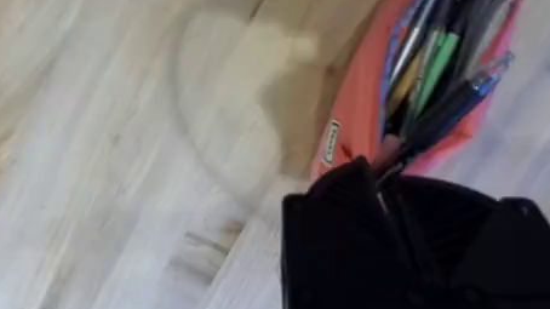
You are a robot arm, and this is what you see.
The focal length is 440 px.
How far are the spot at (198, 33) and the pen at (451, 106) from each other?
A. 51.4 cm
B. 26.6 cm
B
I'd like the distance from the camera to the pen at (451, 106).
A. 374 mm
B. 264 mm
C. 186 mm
C
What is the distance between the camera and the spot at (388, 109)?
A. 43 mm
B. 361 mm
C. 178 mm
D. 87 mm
B
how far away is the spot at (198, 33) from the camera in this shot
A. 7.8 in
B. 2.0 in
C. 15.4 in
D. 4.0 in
C
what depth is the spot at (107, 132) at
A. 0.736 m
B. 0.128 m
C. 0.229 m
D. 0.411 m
D
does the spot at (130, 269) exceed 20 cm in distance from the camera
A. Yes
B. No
A
